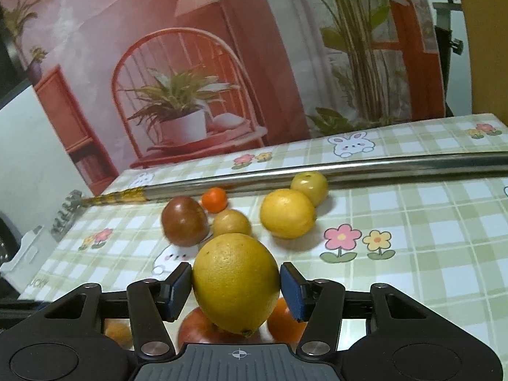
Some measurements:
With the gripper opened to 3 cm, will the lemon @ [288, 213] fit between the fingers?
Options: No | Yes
No
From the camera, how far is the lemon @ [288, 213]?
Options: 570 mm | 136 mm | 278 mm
278 mm
